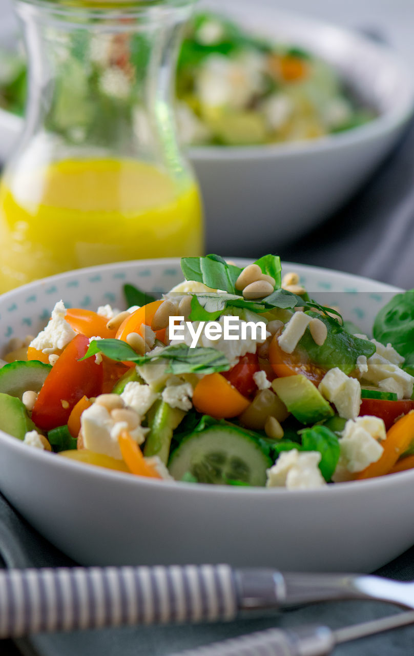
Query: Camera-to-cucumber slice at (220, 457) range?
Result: 43.3 centimetres
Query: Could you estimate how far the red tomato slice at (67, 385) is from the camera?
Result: 46.9 centimetres
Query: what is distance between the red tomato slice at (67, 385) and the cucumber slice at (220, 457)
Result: 7.5 centimetres
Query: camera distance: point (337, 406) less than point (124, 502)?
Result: Nope
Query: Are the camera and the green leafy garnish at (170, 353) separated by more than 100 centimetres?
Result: Nope
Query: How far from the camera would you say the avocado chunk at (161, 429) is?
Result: 43.9 centimetres
